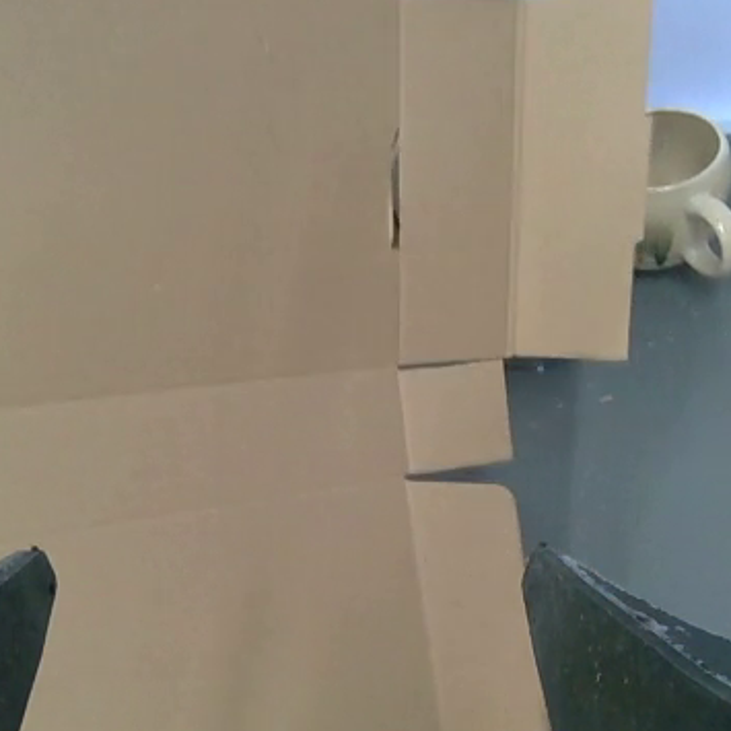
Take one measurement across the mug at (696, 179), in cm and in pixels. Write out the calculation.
Actual size ≈ 9.9 cm
Endpoints: (689, 264), (703, 116)
Size in the image = sqrt((703 - 689)^2 + (264 - 116)^2) = 149 px
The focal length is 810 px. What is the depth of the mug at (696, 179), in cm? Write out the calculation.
Distance from the camera = focal length * actual size / size in the image = 810 * 9.9 / 149 = 53.8 cm
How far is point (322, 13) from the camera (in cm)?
36.9
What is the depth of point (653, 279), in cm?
59.5
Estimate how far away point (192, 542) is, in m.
0.39
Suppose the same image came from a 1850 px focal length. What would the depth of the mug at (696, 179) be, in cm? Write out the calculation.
Distance from the camera = focal length * actual size / size in the image = 1850 * 9.9 / 149 = 122.9 cm
